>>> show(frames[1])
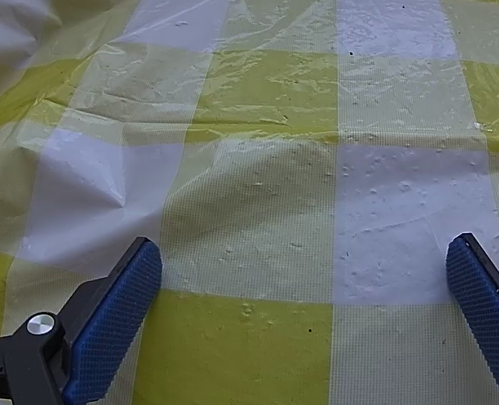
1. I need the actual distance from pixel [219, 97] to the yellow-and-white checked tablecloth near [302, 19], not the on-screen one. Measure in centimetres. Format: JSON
{"value_cm": 6.3}
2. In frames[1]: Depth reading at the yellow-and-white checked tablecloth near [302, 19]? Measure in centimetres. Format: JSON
{"value_cm": 18.0}
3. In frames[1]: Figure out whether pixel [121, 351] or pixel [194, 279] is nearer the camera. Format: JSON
{"value": "pixel [121, 351]"}
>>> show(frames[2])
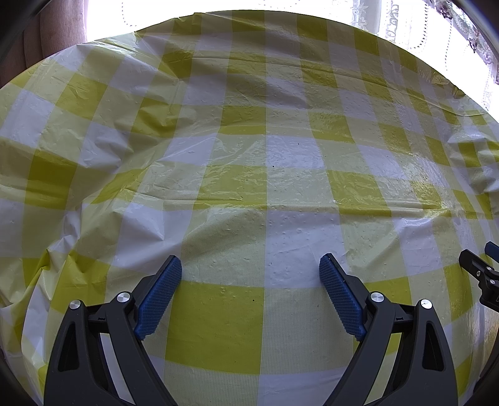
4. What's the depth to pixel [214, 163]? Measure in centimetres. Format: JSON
{"value_cm": 18.1}
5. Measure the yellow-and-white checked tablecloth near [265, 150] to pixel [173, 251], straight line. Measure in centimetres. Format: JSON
{"value_cm": 13.2}
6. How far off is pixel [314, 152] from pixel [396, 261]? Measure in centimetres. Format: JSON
{"value_cm": 13.6}
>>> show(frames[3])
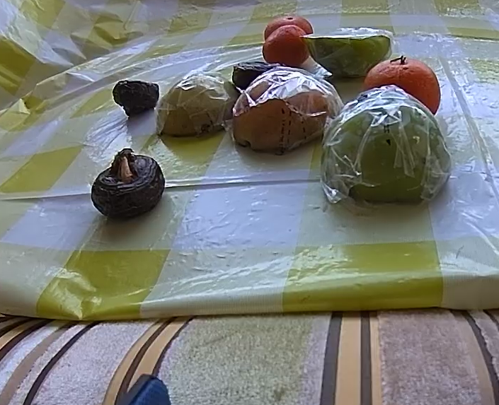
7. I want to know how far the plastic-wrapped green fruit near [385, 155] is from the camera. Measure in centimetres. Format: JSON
{"value_cm": 17.9}
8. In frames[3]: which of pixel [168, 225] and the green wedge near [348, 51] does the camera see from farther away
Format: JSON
{"value": "green wedge near [348, 51]"}
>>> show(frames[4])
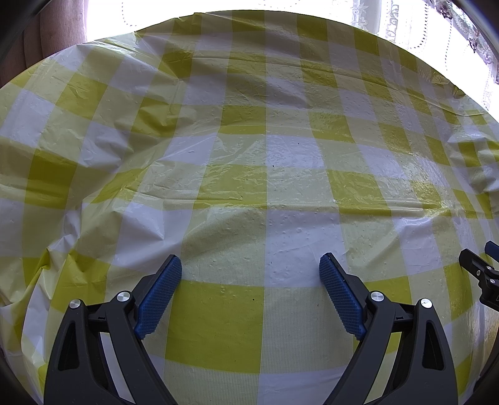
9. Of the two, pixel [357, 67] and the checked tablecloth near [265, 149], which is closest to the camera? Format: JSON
{"value": "checked tablecloth near [265, 149]"}
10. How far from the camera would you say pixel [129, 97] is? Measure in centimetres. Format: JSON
{"value_cm": 18.1}
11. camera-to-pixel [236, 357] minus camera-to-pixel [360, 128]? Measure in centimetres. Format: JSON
{"value_cm": -13.7}
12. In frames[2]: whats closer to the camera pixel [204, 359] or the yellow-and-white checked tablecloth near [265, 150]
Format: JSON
{"value": "pixel [204, 359]"}
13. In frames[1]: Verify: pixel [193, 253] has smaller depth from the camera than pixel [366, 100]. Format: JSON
{"value": true}
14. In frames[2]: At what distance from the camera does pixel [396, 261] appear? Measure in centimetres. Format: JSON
{"value_cm": 11.6}
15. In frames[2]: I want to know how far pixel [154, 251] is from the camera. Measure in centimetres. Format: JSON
{"value_cm": 12.3}
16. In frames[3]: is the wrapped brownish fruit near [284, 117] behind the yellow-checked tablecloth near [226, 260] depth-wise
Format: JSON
{"value": true}
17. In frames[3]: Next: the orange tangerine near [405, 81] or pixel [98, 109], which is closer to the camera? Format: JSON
{"value": "orange tangerine near [405, 81]"}
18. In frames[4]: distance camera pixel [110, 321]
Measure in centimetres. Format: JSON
{"value_cm": 4.9}
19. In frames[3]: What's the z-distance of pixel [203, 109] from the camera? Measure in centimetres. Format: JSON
{"value_cm": 27.3}
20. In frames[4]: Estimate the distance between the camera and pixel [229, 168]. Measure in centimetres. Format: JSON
{"value_cm": 17.6}
